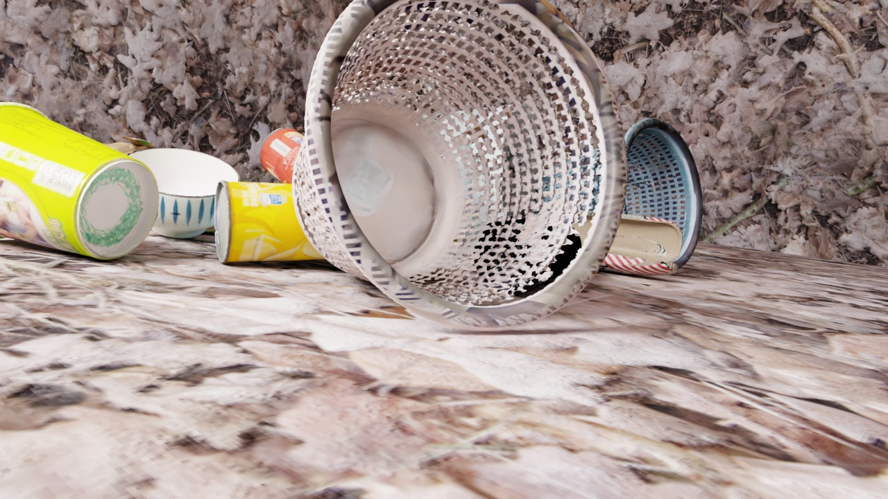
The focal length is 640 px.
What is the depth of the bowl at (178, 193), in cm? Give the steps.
Edges: (130, 154), (238, 180)
Physical size parallel to the image plane ≈ 11.7 cm
Size in pixels = √((238 - 130)² + (180 - 154)²) = 111 px
Depth = focal length × physical size / size in pixels = 640 × 11.7 / 111 = 67.5 cm
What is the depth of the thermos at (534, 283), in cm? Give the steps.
Edges: (484, 232), (591, 219)
Physical size parallel to the image plane ≈ 11.0 cm
Size in pixels = √((591 - 484)² + (232 - 219)²) = 108 px
Depth = focal length × physical size / size in pixels = 640 × 11.0 / 108 = 65.2 cm
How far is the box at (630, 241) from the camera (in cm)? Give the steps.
Edges: (574, 227), (682, 238)
Physical size parallel to the image plane ≈ 14.4 cm
Size in pixels = √((682 - 574)² + (238 - 227)²) = 109 px
Depth = focal length × physical size / size in pixels = 640 × 14.4 / 109 = 84.6 cm
